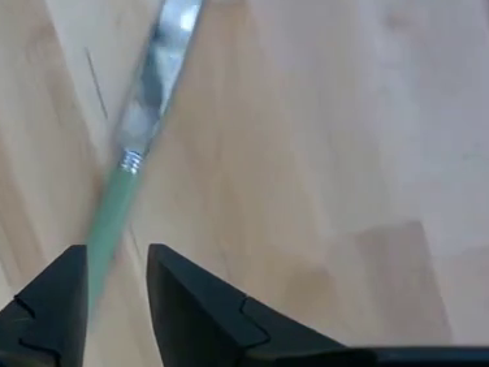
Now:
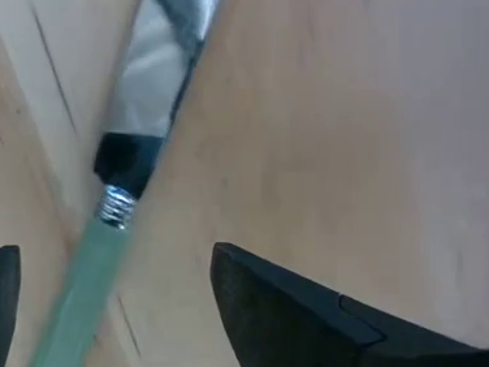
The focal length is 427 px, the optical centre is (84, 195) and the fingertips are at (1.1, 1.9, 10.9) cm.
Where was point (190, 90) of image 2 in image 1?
[175, 95]
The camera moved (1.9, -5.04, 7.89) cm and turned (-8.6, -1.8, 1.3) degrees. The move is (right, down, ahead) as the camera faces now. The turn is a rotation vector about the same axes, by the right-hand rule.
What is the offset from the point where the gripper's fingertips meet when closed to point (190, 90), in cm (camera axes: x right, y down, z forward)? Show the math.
In image 1: (175, 95)
Lens distortion: small
Without the rotation = (175, 95) rotated by (8.6, 1.8, -1.3) degrees = (191, 21)
Parallax in y = 21 - 90 = -69 px
Pixels from centre = 21 - 195 = -174 px
Depth = (focal length * move down - pixels from centre * move ahead) / parallax = (427 * (-5.04) - (-174) * 7.89) / (-69) = (-2152.08 - (-1372.86)) / (-69) = -779.22 / (-69) = 11.3 cm
Right of the camera = (x - centre x) * depth / focal length = (190 - 84) * 11.3 / 427 = 2.8 cm
Down from the camera = (y - centre y) * depth / focal length = (90 - 195) * 11.3 / 427 = -2.8 cm
From the fingertips = (right, down, depth) - fingertips = (2.8, -2.8, 11.3) - (1.1, 1.9, 10.9) = (1.7, -4.7, 0.4) cm
Between the fingers? no
